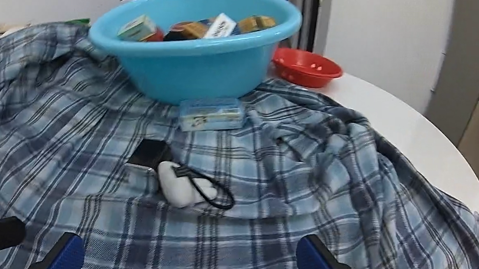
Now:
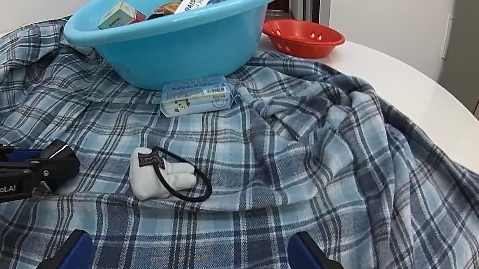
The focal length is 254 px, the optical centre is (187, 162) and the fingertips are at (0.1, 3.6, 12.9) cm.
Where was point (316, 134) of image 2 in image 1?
[318, 157]
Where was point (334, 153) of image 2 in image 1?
[333, 174]
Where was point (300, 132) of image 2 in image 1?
[303, 154]
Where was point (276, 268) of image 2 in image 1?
[288, 266]
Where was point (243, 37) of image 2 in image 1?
[257, 65]
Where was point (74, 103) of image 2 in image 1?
[91, 107]
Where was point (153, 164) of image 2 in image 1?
[187, 175]
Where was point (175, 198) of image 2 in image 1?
[205, 205]
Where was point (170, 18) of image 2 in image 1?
[195, 43]
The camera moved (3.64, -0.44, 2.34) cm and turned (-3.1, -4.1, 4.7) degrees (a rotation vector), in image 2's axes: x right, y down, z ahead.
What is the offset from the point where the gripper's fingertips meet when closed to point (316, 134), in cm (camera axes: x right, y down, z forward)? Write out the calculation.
In image 1: (318, 157)
Lens distortion: too large to triangulate
Depth ≈ 20.0 cm
Right of the camera ≈ 11.3 cm
Down from the camera ≈ -2.5 cm
From the fingertips = (right, down, depth) - fingertips = (11.3, -2.5, 20.0) - (0.1, 3.6, 12.9) = (11.2, -6.1, 7.1) cm
Would the fingertips close on that exact spot? no
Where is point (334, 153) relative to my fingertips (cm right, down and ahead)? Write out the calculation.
In image 1: (333, 174)
Lens distortion: too large to triangulate
Depth ≈ 17.0 cm
Right of the camera ≈ 11.1 cm
Down from the camera ≈ -0.7 cm
From the fingertips = (right, down, depth) - fingertips = (11.1, -0.7, 17.0) - (0.1, 3.6, 12.9) = (11.0, -4.3, 4.1) cm
Would the fingertips close on that exact spot? no
